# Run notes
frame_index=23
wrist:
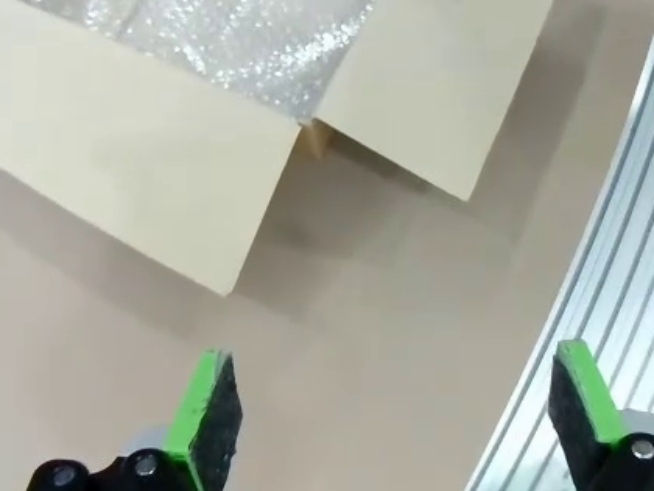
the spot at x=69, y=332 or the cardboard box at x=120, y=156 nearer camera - The cardboard box at x=120, y=156
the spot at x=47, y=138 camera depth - 15.5 inches
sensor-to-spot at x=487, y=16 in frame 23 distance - 15.0 inches
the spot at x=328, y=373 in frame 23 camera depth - 17.2 inches
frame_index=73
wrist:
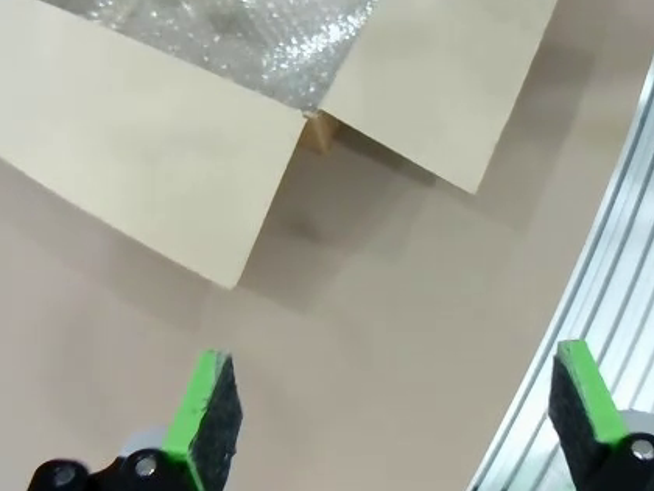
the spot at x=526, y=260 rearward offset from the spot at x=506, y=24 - 2.3 inches
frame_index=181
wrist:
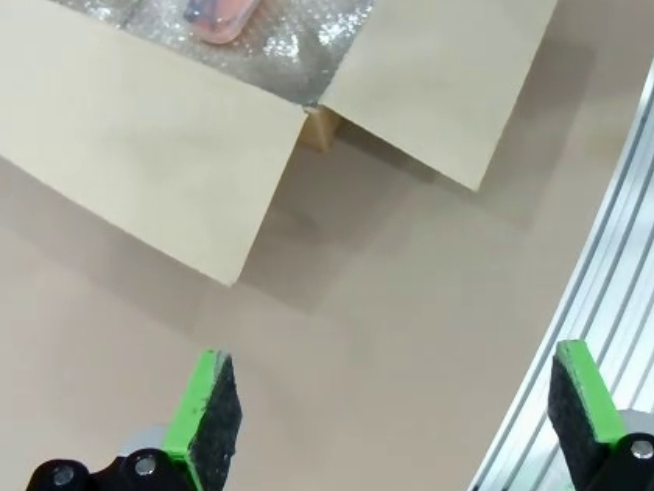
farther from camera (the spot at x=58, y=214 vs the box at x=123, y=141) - The spot at x=58, y=214
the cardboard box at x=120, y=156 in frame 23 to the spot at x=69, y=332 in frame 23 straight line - 6.8 inches
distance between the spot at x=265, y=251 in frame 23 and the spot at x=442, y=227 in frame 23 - 5.7 inches
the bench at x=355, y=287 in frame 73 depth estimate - 17.5 inches
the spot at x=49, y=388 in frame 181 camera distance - 17.7 inches
